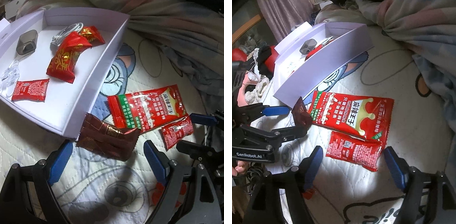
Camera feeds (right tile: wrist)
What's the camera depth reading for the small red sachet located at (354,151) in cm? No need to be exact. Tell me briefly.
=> It's roughly 12 centimetres from the lens.
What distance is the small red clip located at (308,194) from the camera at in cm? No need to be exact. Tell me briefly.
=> 12 centimetres, roughly.
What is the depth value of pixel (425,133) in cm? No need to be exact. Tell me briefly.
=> 10 centimetres.
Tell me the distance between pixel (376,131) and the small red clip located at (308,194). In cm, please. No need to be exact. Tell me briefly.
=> Looks like 14 centimetres.
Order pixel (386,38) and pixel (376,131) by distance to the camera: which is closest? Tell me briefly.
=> Pixel (376,131) is closest.
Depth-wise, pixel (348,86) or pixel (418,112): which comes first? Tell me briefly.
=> That's pixel (418,112).
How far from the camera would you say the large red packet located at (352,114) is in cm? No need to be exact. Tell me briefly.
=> It's about 14 centimetres away.
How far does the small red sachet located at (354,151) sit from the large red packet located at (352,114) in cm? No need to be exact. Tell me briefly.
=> About 5 centimetres, straight-line.
